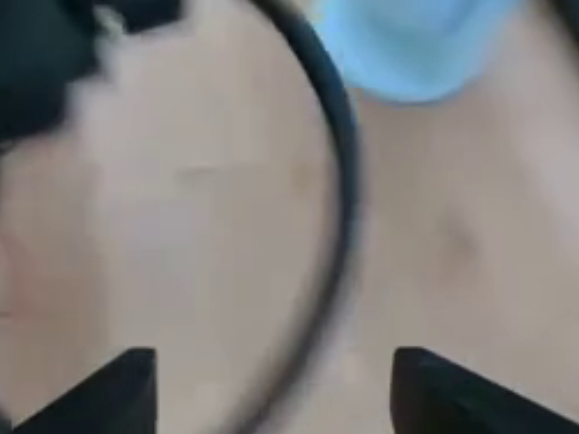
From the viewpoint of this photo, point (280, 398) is 12.6 inches away.
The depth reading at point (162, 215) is 14.3 inches.
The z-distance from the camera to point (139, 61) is 16.5 inches.
